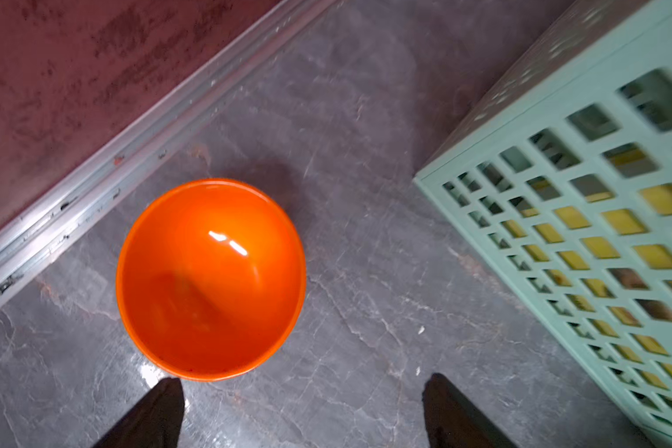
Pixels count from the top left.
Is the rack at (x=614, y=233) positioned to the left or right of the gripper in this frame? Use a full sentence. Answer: The rack at (x=614, y=233) is positioned to the gripper's right.
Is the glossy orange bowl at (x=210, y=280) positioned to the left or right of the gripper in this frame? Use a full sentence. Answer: The glossy orange bowl at (x=210, y=280) is positioned to the gripper's left.
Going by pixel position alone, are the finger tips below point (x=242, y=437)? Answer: No.
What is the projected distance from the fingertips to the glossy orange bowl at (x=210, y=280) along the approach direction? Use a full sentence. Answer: Looking down the gripper's axis, the fingertips are behind the glossy orange bowl at (x=210, y=280) by 11.5 cm.
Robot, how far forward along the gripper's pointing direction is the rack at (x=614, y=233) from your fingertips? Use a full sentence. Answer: The fingertips would draw even with the rack at (x=614, y=233) after a forward move of 6.6 cm.
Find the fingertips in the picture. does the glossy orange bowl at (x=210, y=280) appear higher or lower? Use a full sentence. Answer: The glossy orange bowl at (x=210, y=280) is higher in the picture.
